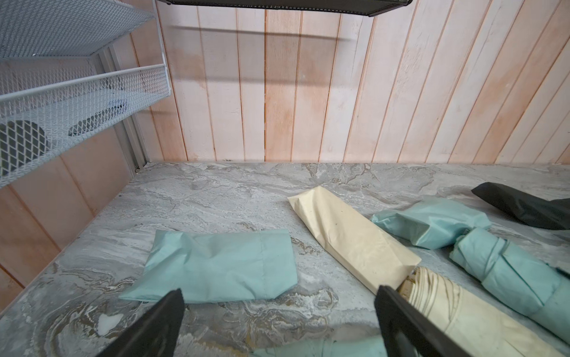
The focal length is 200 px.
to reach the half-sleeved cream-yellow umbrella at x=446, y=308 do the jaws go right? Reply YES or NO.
YES
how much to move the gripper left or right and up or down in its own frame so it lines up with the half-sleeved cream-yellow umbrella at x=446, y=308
Shift 14.1 centimeters to the right and 7.7 centimeters down.
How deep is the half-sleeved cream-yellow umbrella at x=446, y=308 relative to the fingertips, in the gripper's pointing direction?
I'd say 4.3 centimeters.
